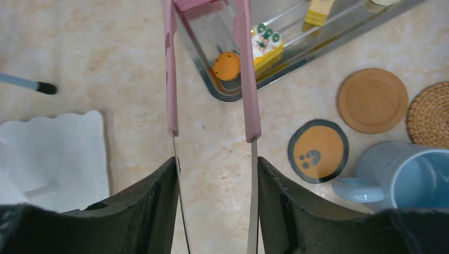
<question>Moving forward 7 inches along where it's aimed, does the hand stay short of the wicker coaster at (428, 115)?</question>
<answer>no</answer>
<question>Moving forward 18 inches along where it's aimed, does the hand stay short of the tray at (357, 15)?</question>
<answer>no</answer>
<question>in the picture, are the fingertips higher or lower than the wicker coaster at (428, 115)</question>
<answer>The fingertips are lower in the picture.</answer>
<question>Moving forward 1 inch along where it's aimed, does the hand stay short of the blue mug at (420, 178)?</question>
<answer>yes</answer>
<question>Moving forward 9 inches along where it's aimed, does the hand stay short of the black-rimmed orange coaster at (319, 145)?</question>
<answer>no</answer>
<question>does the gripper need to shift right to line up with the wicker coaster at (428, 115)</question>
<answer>yes</answer>
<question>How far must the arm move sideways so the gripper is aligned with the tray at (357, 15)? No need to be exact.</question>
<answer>8 inches to the right, more or less.</answer>
